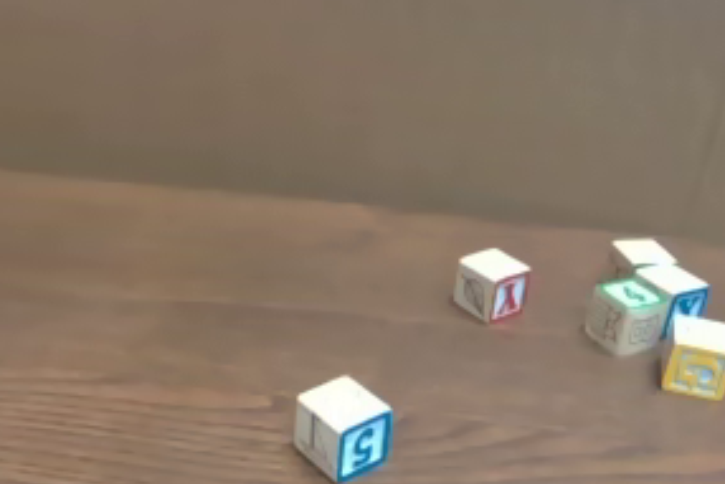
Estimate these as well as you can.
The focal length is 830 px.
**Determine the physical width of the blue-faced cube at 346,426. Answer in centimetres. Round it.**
5 centimeters

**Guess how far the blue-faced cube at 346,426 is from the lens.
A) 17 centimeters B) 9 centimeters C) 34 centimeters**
C

